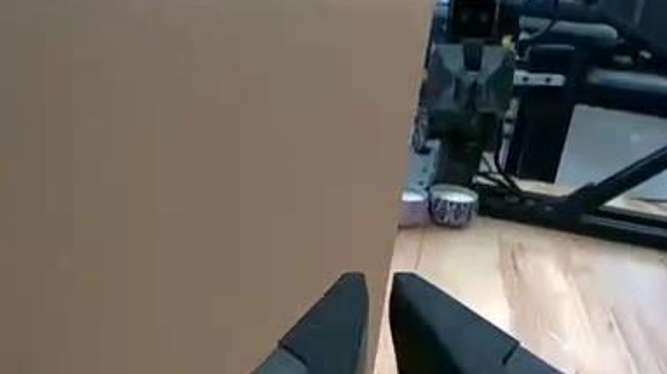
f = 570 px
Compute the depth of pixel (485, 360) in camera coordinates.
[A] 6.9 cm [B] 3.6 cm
A
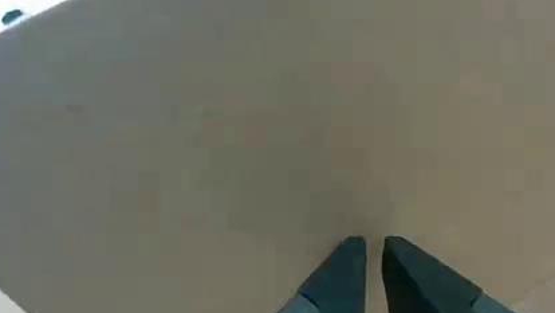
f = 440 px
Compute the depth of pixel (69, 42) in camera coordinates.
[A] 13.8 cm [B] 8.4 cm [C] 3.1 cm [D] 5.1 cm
B
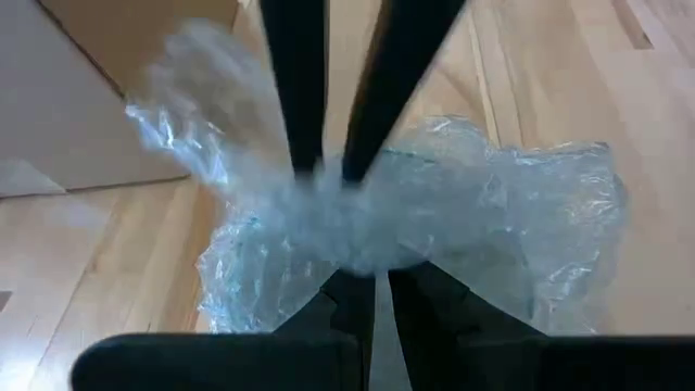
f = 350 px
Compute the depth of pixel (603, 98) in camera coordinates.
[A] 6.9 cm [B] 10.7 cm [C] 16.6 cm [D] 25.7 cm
D
